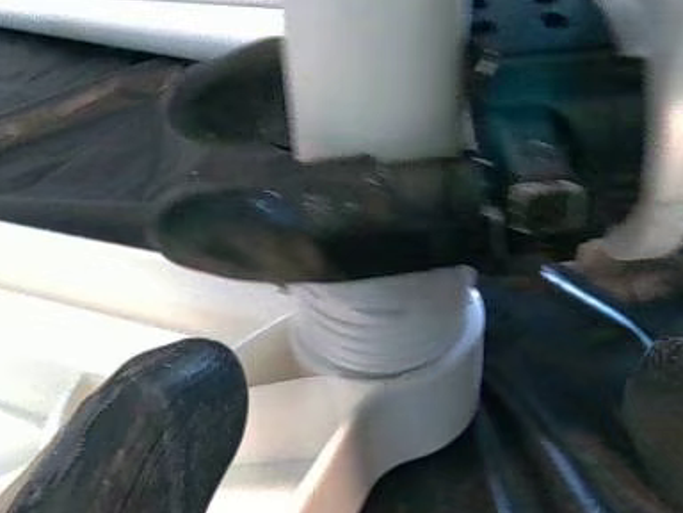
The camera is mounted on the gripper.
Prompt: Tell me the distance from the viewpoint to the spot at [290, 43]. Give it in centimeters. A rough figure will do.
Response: Depth: 15 centimeters.

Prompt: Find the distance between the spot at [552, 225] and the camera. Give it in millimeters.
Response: About 142 millimeters from the camera.

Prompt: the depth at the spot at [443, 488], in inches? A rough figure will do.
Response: Maybe 8 inches.

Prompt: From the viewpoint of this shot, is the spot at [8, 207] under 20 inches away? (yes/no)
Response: Yes.

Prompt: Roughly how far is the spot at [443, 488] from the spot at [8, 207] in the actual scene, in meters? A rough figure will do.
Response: 0.29 meters or so.

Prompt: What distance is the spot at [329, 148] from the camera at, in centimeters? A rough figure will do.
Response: 16 centimeters.

